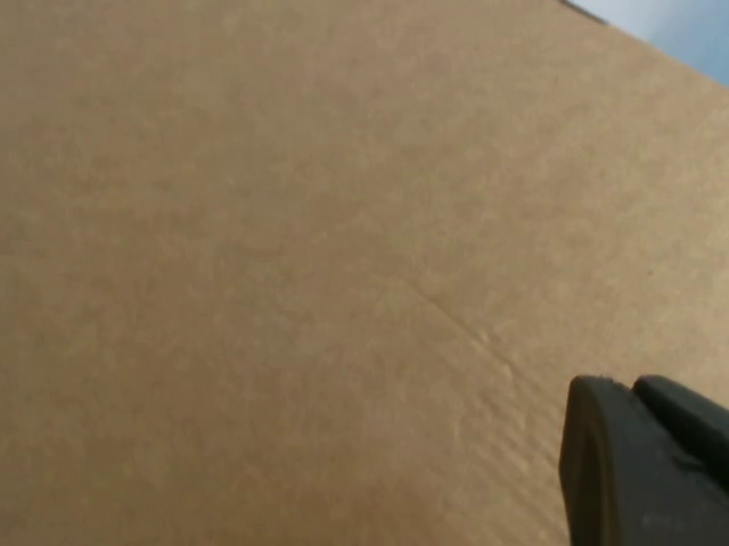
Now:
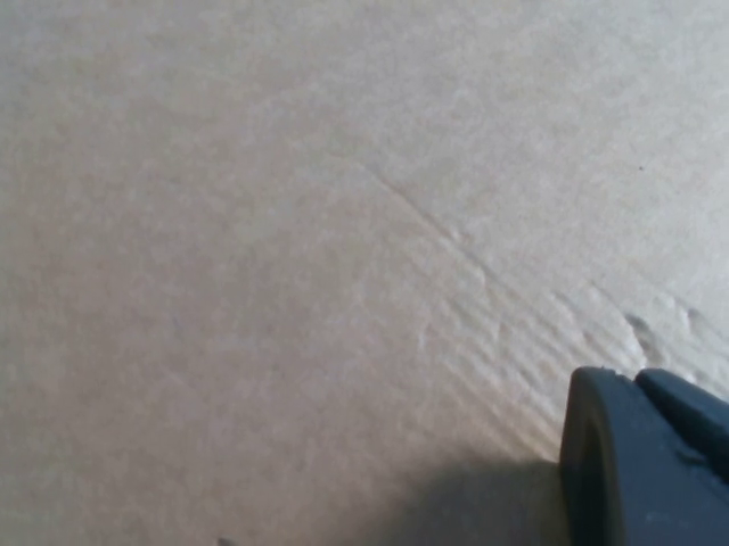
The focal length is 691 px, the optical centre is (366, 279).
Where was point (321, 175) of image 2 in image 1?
[369, 293]
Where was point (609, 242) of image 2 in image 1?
[623, 339]
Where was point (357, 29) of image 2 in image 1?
[396, 168]
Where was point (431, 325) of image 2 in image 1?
[464, 418]
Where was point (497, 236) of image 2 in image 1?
[521, 337]
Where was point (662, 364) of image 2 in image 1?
hidden
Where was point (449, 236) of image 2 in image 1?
[478, 338]
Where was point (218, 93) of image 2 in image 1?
[284, 231]
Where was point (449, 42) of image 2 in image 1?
[475, 173]
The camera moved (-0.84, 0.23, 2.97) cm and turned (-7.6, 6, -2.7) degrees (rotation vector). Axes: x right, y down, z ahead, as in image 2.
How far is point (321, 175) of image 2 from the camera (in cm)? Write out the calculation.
Same point in image 1: (369, 293)
Lens distortion: small
With the camera's turn undone = (369, 293) rotated by (7.6, -6, 2.7) degrees = (298, 199)
Disparity in y = 199 - 175 = 24 px
Pixels from centre = 199 - 279 = -80 px
Depth = (focal length · move down - pixels from centre · move ahead) / disparity = (691 · 0.23 - (-80) · 2.97) / 24 = (158.93 - (-237.6)) / 24 = 396.53 / 24 = 16.5 cm
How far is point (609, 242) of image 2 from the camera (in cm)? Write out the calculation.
Same point in image 1: (623, 339)
Lens distortion: small
With the camera's turn undone = (623, 339) rotated by (7.6, -6, 2.7) degrees = (542, 257)
Disparity in x = 542 - 609 = -67 px
Pixels from centre = 542 - 366 = 176 px
Depth = (focal length · move right - pixels from centre · move ahead) / disparity = (691 · (-0.84) - 176 · 2.97) / (-67) = (-580.44 - 522.72) / (-67) = -1103.16 / (-67) = 16.5 cm
